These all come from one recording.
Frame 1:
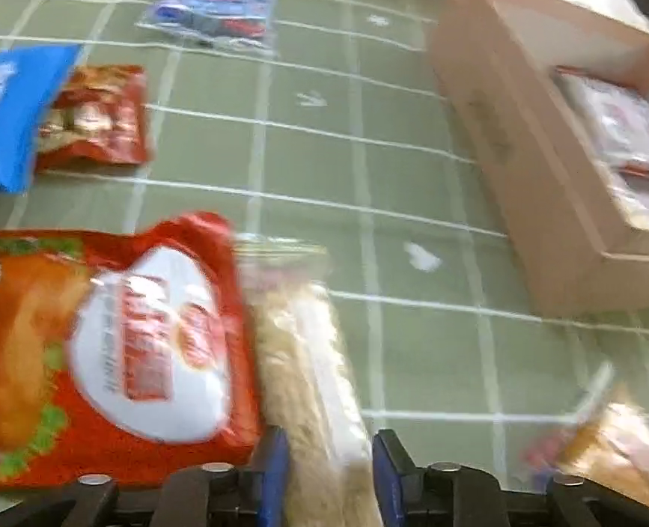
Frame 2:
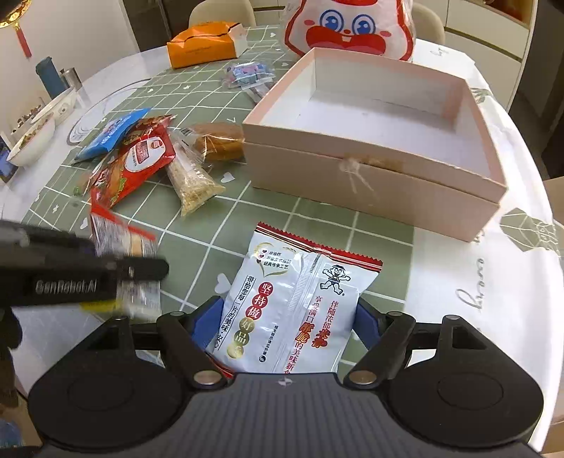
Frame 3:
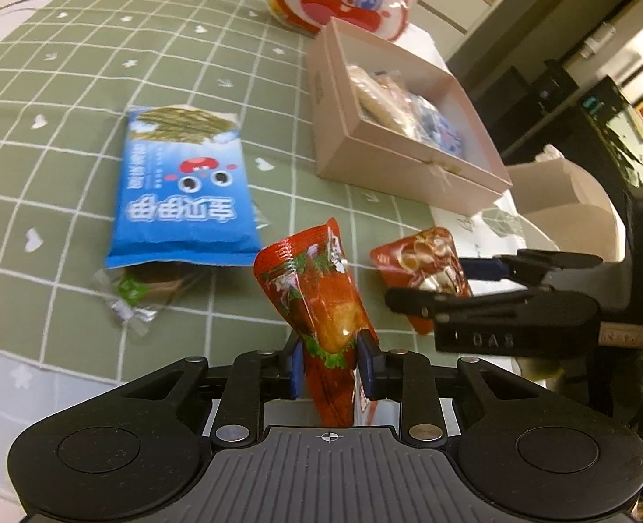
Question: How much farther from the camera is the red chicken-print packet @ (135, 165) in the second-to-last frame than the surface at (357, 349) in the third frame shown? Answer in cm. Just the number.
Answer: 11.5

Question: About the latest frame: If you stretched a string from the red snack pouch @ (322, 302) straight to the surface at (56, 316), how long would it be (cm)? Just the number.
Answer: 15.5

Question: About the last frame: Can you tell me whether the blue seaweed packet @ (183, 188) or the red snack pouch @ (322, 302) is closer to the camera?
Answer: red snack pouch

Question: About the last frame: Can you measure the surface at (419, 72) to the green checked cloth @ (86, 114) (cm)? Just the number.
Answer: 38.8

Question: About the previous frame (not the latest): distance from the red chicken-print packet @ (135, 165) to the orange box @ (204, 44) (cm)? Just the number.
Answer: 36.3

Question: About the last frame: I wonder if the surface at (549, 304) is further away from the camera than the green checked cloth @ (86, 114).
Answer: No

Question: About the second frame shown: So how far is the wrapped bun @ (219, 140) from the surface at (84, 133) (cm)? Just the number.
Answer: 39.7

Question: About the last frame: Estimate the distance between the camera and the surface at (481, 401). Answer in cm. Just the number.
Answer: 6.7

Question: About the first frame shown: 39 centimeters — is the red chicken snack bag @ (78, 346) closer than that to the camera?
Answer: Yes

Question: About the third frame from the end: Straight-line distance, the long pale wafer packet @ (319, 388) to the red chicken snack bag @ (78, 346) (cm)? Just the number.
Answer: 8.0

